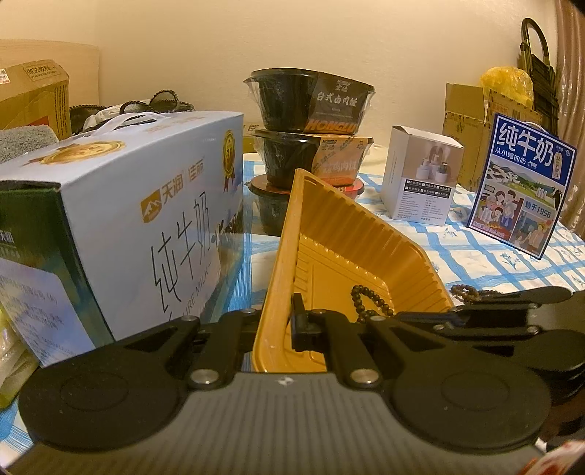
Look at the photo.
distance from the point at (420, 175) to the point at (128, 219)?
About 53.9cm.

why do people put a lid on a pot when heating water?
The lid traps heat and steam, so the water boils sooner and uses less energy.

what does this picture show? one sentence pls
A black robotic gripper at a cluttered table with a tilted yellow-orange tray, several printed boxes and stacked food containers.

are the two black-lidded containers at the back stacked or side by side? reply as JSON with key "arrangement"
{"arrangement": "stacked"}

Ranking the point at (420, 175) and the golden plastic tray at (347, 240) by distance from the camera, which comes out farther?
The point at (420, 175).

In terms of distance to the camera, which is greater: the spot at pixel (220, 184) or the spot at pixel (378, 220)?
The spot at pixel (378, 220).

Estimate depth: the point at (128, 219).
About 9.8cm.

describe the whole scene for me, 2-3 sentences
A black gripper reaches in from the bottom of the view over a table with a blue and white checked cloth, with a yellow-orange tray tilted up in front of it. A large printed box stands on the left, and stacked containers, a smaller box and a blue-bordered printed item sit further back. Cardboard boxes and a yellow plastic bag are in the background against a plain wall.

